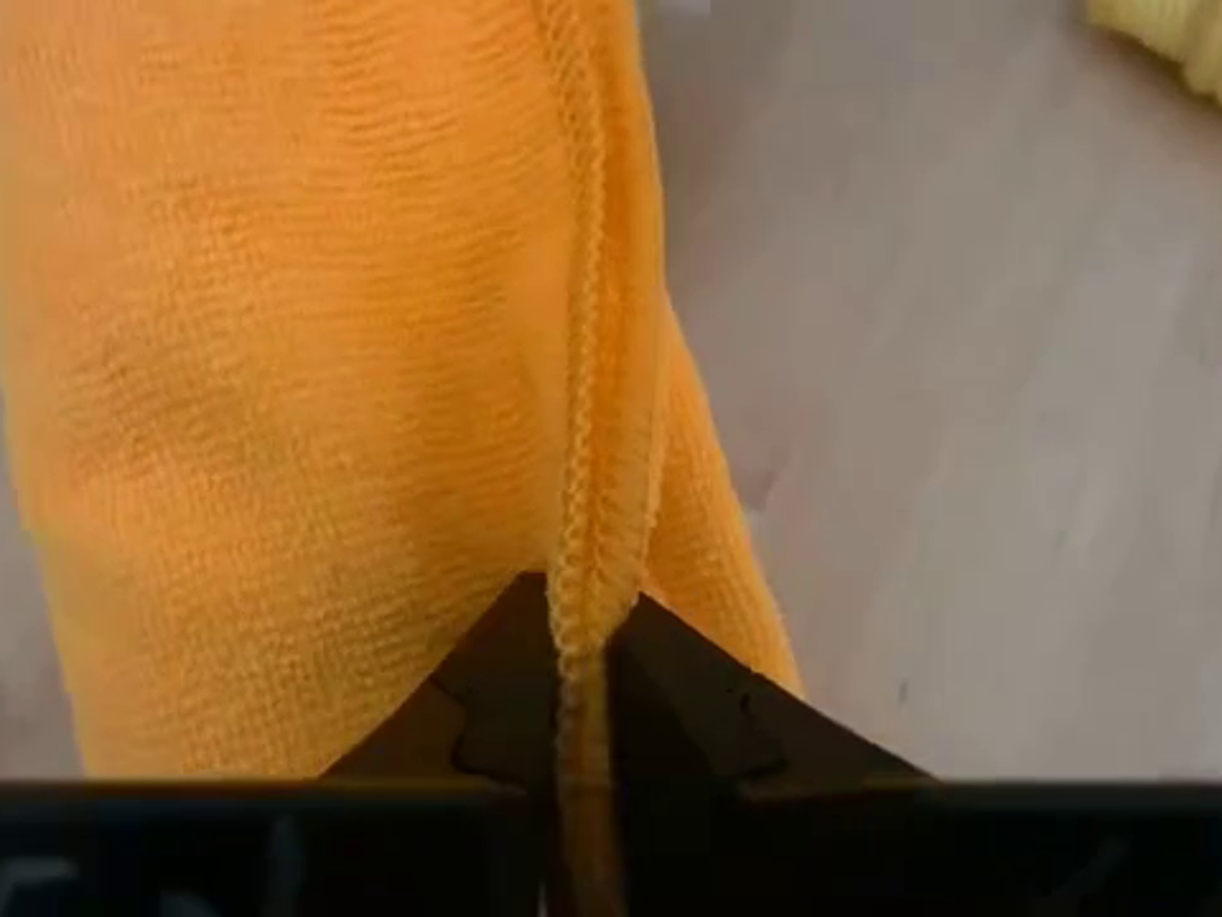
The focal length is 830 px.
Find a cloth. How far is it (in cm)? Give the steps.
Location: (357, 411)
Edges: (9, 435), (673, 318)
Size in the image = √((673 − 9)² + (435 − 318)²) = 674 px
Physical size ≈ 9.2 cm
Depth = focal length × physical size / size in the image = 830 × 9.2 / 674 = 11.3 cm
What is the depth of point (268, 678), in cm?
10.3
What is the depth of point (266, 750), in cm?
10.3
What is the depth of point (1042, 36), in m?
0.147
